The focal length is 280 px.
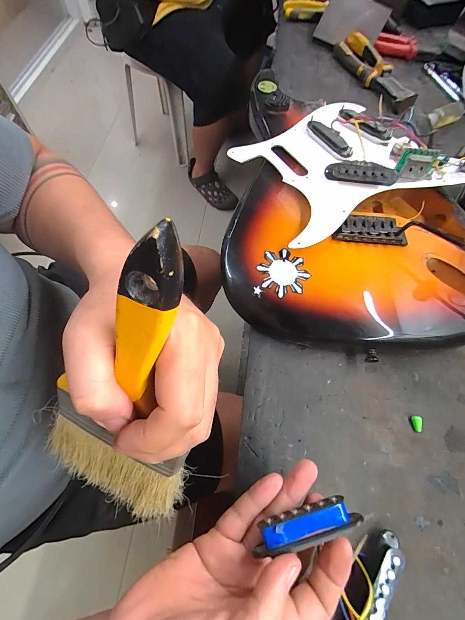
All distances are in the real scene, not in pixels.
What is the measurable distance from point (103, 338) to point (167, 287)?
61mm

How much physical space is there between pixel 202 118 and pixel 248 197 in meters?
0.93

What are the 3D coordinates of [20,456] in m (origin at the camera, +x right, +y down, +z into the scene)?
(-0.200, 0.138, 0.269)

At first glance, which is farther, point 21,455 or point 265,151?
point 265,151

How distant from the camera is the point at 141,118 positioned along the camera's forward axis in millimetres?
1463

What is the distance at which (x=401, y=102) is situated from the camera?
512mm

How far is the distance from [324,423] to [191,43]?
1164 millimetres

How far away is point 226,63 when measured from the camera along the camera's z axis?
2.871ft

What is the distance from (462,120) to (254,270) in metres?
0.54

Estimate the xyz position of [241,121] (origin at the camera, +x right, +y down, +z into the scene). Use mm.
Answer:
(32, -679, 1022)

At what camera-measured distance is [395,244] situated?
12.58 inches

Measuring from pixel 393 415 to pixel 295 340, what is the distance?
0.12 meters

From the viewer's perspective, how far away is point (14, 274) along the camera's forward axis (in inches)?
10.69

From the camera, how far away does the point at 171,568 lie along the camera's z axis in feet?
0.67

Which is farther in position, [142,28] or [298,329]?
[142,28]

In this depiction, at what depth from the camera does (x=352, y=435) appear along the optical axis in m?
0.28

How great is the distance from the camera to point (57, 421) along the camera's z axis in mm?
213

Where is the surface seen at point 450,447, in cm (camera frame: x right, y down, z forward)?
(21.4, 13.5, 27.9)

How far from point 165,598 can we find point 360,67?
0.80m

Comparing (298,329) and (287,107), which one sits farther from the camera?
(287,107)

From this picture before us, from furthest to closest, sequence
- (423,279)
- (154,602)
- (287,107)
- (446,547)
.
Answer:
(287,107) → (423,279) → (446,547) → (154,602)

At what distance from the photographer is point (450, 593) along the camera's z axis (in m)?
0.23

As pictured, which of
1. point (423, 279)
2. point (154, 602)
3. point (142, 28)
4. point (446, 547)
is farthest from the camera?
point (142, 28)
